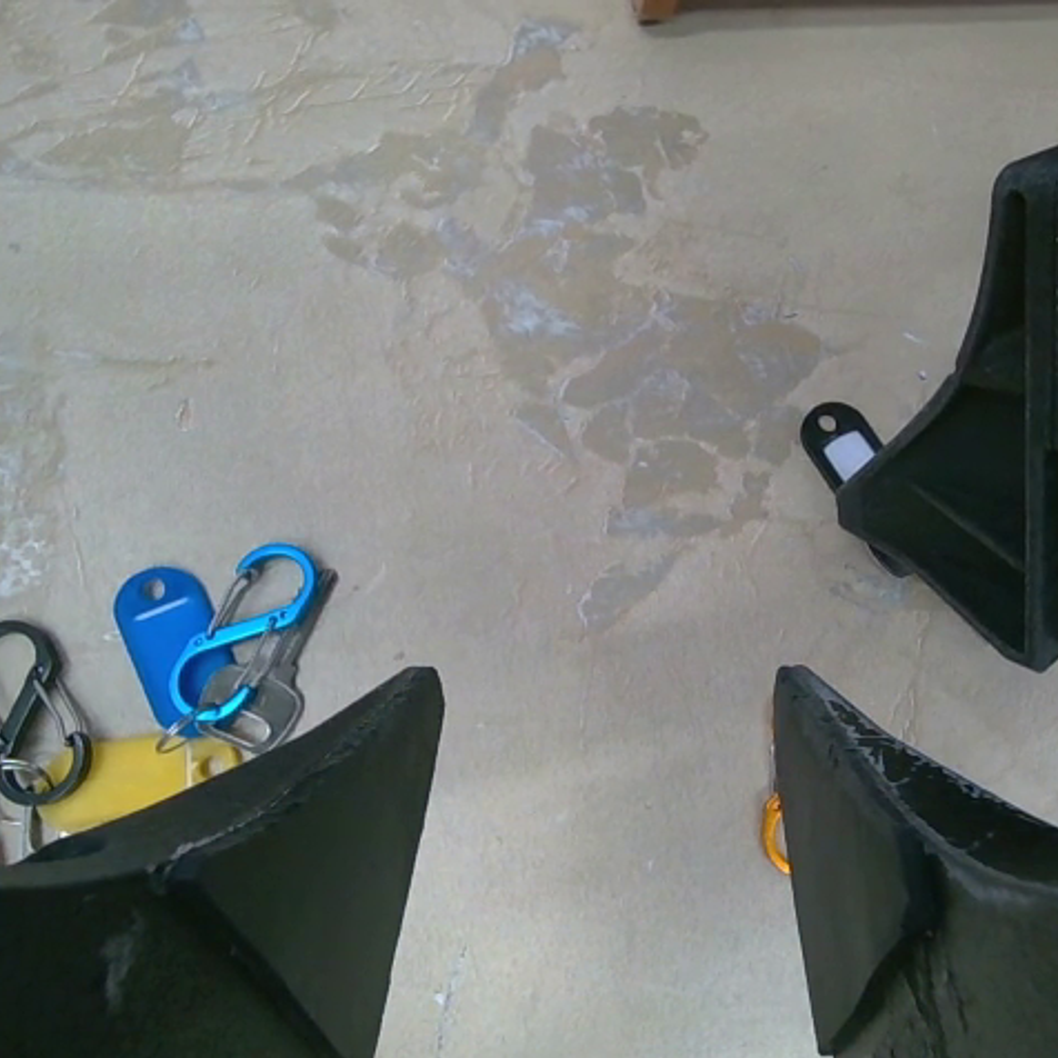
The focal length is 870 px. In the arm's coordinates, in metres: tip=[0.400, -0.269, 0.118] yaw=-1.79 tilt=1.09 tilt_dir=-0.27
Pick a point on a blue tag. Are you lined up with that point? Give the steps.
Blue tag: at (156, 625)
Where the gripper would land, going straight down: (587, 716)
Gap right in the picture: about -0.117 m
Gap up in the picture: about 0.023 m
Picture right, in the arm's axes = (cos(yaw), sin(yaw)) = (cos(-1.79), sin(-1.79)) = (-0.217, -0.976)
Picture up, in the arm's axes = (-sin(yaw), cos(yaw)) = (0.976, -0.217)
Move = gap right * picture right + gap up * picture up = -0.117 * (-0.217, -0.976) + 0.023 * (0.976, -0.217) = (0.048, 0.109) m
Target = tip + move = (0.400, -0.269) + (0.048, 0.109) = (0.448, -0.160) m
Length of the move = sqrt(0.048^2 + 0.109^2) = 0.119 m
Lined up (within 0.02 m)? 0.119 >= 0.02, so no
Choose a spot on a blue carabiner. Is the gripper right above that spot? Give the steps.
Blue carabiner: at (238, 632)
Where the gripper would land, going straight down: (587, 716)
Gap right in the picture: about -0.094 m
Gap up in the picture: about 0.021 m
Picture right, in the arm's axes = (cos(yaw), sin(yaw)) = (cos(-1.79), sin(-1.79)) = (-0.217, -0.976)
Picture up, in the arm's axes = (-sin(yaw), cos(yaw)) = (0.976, -0.217)
Move = gap right * picture right + gap up * picture up = -0.094 * (-0.217, -0.976) + 0.021 * (0.976, -0.217) = (0.041, 0.087) m
Target = tip + move = (0.400, -0.269) + (0.041, 0.087) = (0.441, -0.182) m
Length of the move = sqrt(0.041^2 + 0.087^2) = 0.096 m
Lined up (within 0.02 m)? 0.096 >= 0.02, so no
